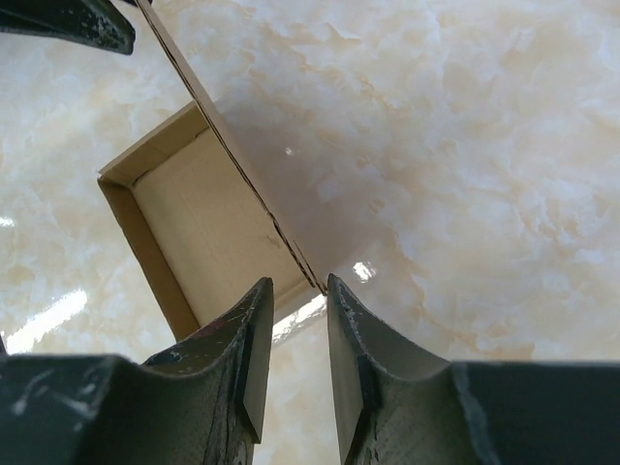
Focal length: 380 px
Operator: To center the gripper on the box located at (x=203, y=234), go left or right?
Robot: left
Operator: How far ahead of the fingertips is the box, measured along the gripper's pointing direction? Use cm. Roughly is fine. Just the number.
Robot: 8
